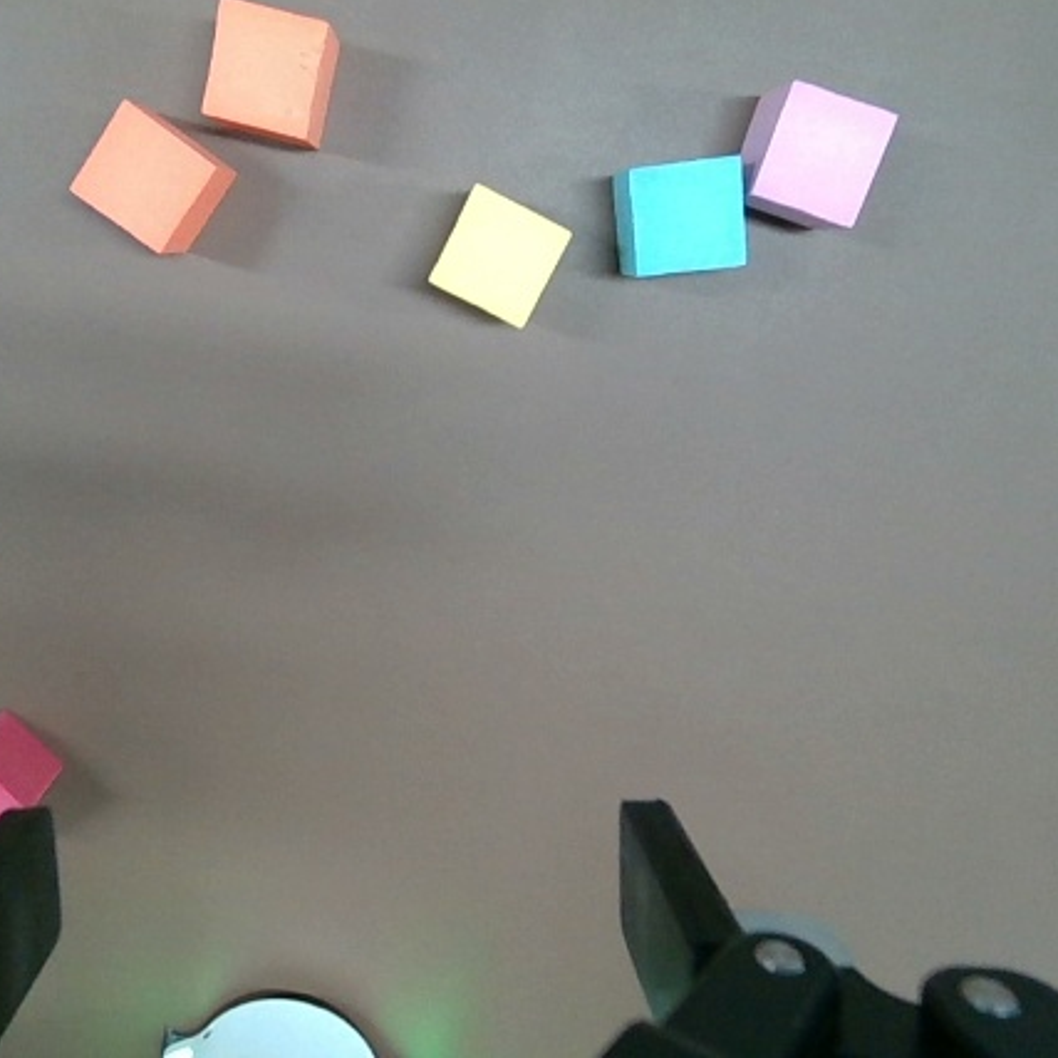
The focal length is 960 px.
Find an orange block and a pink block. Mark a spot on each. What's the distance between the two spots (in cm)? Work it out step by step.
Orange block: at (159, 184), depth ≈ 53.2 cm
Pink block: at (813, 142), depth ≈ 51.0 cm
Difference across the image ≈ 35.6 cm
Depth difference = 53.2 − 51.0 = 2.2 cm
Straight-line distance = √(difference across the image² + depth difference²) = √(35.6² + 2.2²) = 35.7 cm
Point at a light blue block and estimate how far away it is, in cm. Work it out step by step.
Position in the image: (677, 209)
Edge pixels: (619, 223), (744, 211)
Span in the image = √((744 − 619)² + (223 − 211)²) = 126 px
Actual span ≈ 6.7 cm
Depth = focal length × actual span ÷ span in the image = 960 × 6.7 ÷ 126 = 51.0 cm
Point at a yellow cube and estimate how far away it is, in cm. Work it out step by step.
Position in the image: (494, 266)
Edge pixels: (476, 304), (524, 206)
Span in the image = √((524 − 476)² + (304 − 206)²) = 109 px
Actual span ≈ 5.9 cm
Depth = focal length × actual span ÷ span in the image = 960 × 5.9 ÷ 109 = 52.0 cm
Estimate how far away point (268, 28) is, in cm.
51.0
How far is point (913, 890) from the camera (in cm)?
66.6
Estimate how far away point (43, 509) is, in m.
0.638
